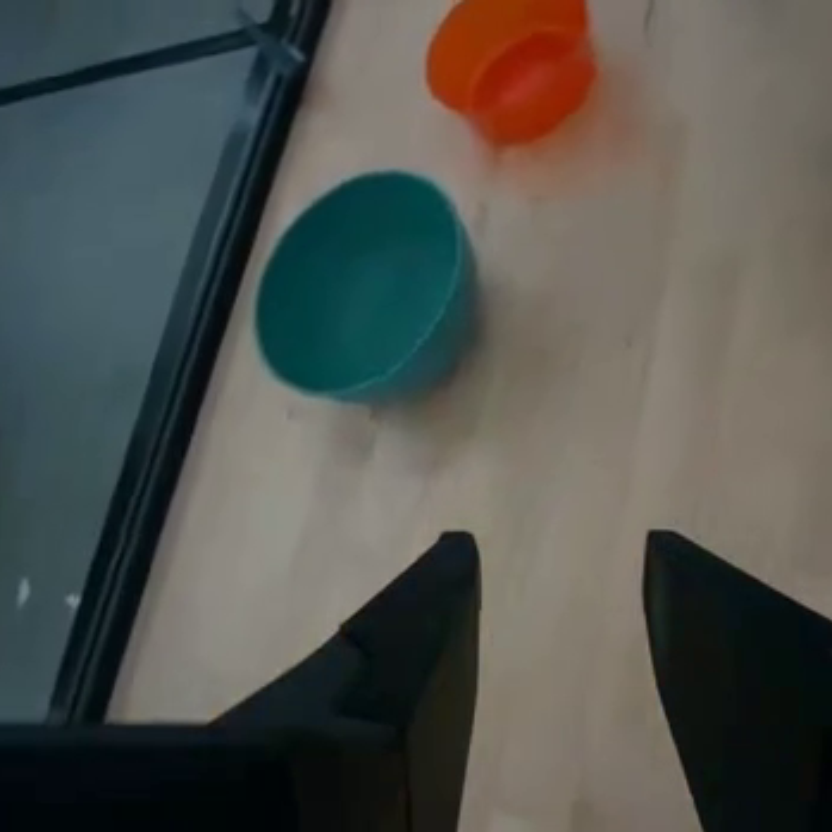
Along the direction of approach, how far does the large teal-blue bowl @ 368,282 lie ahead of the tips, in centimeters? It's 43.5 centimeters.
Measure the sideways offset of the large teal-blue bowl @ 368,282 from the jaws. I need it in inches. From here, 4.0 inches to the left.
